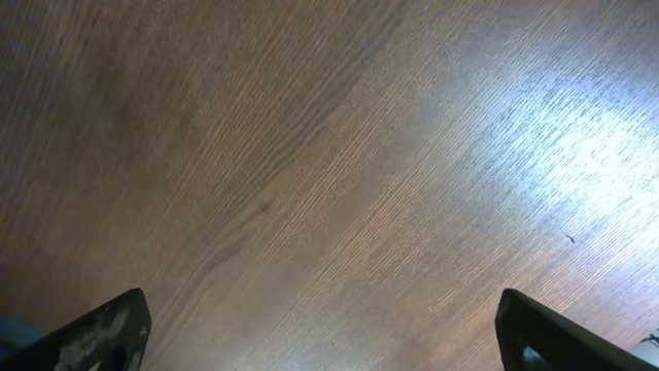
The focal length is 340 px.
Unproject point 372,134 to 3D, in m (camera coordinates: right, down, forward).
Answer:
(0.035, -0.038, 0.257)

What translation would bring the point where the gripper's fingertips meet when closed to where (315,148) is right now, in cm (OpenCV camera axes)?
(-0.8, -6.3, 16.7)

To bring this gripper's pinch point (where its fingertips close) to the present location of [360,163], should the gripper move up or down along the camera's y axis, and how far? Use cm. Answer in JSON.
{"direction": "up", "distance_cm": 5.2}

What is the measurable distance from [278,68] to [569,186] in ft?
0.823

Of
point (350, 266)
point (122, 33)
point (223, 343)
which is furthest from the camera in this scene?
point (223, 343)

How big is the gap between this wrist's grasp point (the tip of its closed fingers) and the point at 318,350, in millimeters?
274

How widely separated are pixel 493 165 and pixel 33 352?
0.923 feet

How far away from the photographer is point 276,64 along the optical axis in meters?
0.240

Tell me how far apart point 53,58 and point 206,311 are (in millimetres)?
242

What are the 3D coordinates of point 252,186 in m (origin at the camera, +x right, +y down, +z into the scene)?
(-0.060, 0.001, 0.273)

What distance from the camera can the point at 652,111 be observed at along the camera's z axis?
0.250 meters

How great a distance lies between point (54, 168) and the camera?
10.59 inches

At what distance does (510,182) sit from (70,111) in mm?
350

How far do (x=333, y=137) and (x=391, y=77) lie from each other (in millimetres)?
61

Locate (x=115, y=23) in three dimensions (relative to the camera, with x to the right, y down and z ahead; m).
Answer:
(-0.147, -0.112, 0.231)

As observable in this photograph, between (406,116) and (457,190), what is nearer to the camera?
(406,116)

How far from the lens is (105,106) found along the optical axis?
251 millimetres

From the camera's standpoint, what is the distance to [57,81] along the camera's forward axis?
245 millimetres

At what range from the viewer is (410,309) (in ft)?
1.038

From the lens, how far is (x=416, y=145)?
260mm

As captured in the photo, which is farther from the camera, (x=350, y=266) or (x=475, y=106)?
(x=350, y=266)

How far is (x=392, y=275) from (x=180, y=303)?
7.91 inches

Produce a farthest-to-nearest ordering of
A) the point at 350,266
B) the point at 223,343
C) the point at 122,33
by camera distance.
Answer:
the point at 223,343 → the point at 350,266 → the point at 122,33

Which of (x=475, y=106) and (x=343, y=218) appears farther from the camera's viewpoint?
(x=343, y=218)

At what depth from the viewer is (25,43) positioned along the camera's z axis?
23.6 cm

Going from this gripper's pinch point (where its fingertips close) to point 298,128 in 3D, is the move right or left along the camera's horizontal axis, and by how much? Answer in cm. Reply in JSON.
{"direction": "left", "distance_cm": 2.2}

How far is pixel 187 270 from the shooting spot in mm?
302
